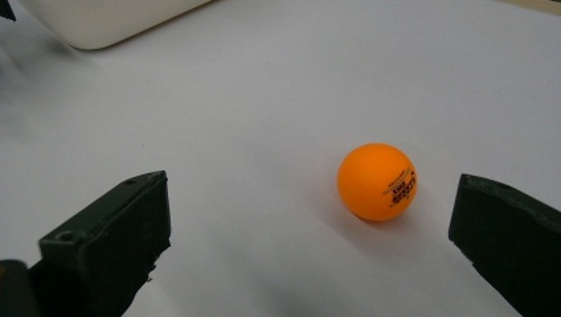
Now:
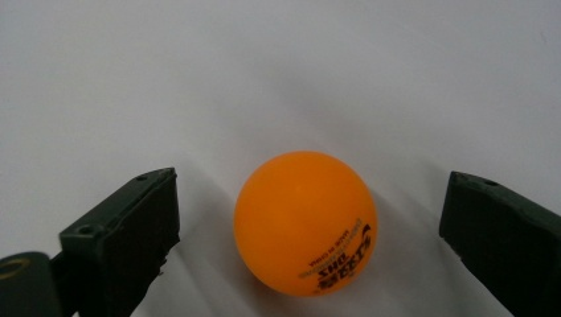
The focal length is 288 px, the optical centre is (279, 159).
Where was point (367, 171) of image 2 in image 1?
hidden
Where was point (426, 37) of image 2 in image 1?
[428, 93]
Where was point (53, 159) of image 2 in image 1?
[209, 163]
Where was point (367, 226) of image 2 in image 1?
[412, 172]
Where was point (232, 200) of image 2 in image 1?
[324, 182]
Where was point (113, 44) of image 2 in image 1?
[234, 101]
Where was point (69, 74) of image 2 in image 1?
[210, 118]
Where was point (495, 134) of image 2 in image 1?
[479, 144]
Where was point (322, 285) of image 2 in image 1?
[394, 200]
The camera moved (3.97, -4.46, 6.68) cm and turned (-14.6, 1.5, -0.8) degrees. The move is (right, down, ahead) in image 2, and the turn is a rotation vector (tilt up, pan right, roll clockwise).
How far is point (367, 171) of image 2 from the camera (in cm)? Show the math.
Match in image 1: hidden, so can't triangulate
Depth by eye ≈ 10.7 cm
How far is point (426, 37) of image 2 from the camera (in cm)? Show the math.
Match in image 1: (428, 93)
Lens distortion: small
Corrected for the turn = (428, 93) rotated by (14.6, -1.5, 0.8) degrees = (434, 13)
Disparity in y = 13 - 37 = -24 px
Pixels from centre = 13 - 159 = -146 px
Depth = (focal length · move down - pixels from centre · move ahead) / disparity = (288 · (-4.46) - (-146) · 6.68) / (-24) = (-1284.48 - (-975.28)) / (-24) = -309.2 / (-24) = 12.9 cm
